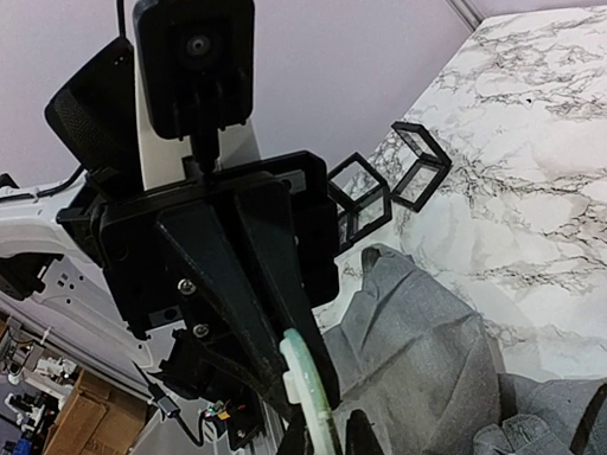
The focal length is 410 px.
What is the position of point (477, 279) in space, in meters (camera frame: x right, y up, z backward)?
(0.164, -0.050, -0.358)

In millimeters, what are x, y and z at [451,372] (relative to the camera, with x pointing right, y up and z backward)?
(106, -106, -268)

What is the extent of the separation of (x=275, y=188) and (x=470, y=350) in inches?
8.21

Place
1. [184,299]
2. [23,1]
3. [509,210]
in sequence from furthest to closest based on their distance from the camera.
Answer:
1. [23,1]
2. [509,210]
3. [184,299]

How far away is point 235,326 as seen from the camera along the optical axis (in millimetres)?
111

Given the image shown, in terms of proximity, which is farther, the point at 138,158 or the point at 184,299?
the point at 138,158

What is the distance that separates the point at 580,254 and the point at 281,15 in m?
0.565

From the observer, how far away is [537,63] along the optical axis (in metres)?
0.453

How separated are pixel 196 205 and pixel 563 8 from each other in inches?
24.87

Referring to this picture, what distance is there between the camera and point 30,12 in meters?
0.493

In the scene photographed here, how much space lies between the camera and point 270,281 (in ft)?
0.388

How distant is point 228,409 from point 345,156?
46.4 cm

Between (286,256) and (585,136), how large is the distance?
36.9 cm

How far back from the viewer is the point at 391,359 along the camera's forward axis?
12.01 inches

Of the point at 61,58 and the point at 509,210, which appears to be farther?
the point at 61,58

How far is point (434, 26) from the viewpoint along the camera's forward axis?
2.241 feet

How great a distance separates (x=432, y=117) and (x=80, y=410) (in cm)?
92.1

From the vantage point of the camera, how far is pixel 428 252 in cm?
43.3

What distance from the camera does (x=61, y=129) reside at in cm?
20.6

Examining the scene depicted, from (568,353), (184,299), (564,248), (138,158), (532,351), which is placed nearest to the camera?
(184,299)

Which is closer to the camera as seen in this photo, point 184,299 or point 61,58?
point 184,299

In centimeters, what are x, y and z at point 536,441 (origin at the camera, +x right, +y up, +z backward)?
(12.4, -11.7, -17.3)

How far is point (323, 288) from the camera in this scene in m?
0.183
